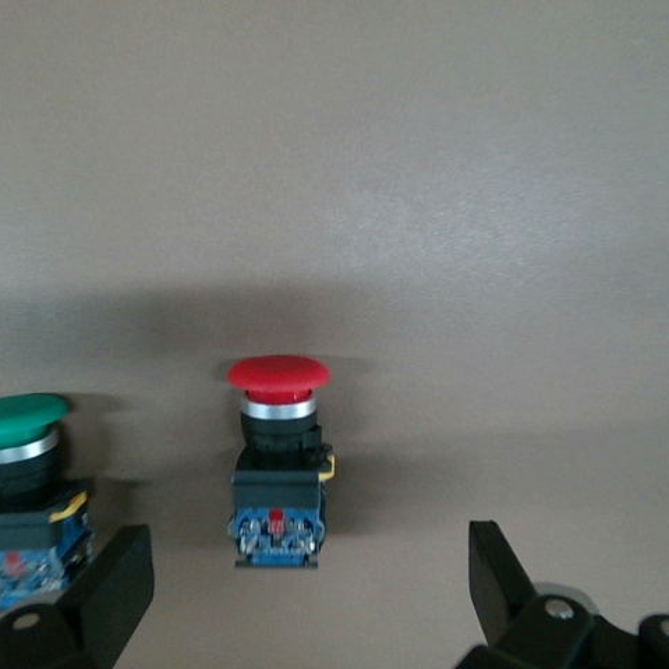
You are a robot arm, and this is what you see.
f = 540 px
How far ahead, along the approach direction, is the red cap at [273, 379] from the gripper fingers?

About 3.5cm

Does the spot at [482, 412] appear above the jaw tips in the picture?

Yep

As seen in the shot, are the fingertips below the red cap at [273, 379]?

Yep

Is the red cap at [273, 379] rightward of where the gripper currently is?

Nope

